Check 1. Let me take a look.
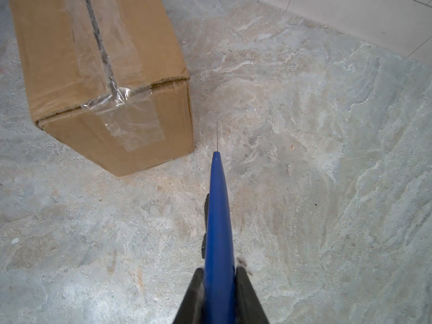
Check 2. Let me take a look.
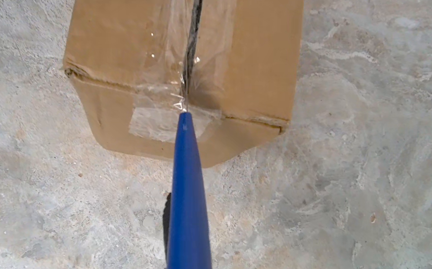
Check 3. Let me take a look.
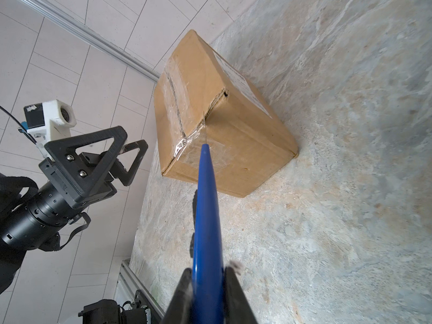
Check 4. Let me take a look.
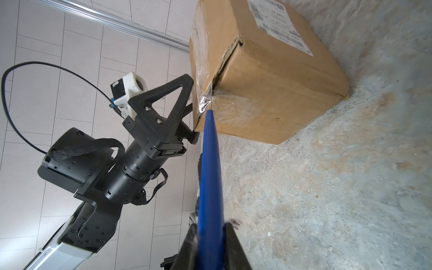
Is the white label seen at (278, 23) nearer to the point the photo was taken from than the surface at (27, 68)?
yep
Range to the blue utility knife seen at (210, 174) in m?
0.091 metres
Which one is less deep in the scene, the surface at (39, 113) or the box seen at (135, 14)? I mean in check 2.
the box seen at (135, 14)
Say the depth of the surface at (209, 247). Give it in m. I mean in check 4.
0.068 metres
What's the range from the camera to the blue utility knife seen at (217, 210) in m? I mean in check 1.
0.100 metres
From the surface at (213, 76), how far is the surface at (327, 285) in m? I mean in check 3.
0.247 metres
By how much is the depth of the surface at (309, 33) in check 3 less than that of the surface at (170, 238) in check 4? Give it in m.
0.369 metres
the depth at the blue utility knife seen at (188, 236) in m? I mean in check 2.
0.097 metres
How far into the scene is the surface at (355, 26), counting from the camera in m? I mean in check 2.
0.421 metres
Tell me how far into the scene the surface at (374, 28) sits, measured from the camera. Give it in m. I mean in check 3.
0.250 metres
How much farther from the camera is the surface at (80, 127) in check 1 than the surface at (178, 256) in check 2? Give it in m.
0.063 metres
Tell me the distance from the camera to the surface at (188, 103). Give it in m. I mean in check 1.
0.190 metres
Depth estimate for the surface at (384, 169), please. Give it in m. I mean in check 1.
0.336 metres
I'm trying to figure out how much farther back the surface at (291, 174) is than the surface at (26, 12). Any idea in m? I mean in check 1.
0.155 metres
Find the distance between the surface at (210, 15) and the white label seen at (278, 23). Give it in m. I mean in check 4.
0.079 metres
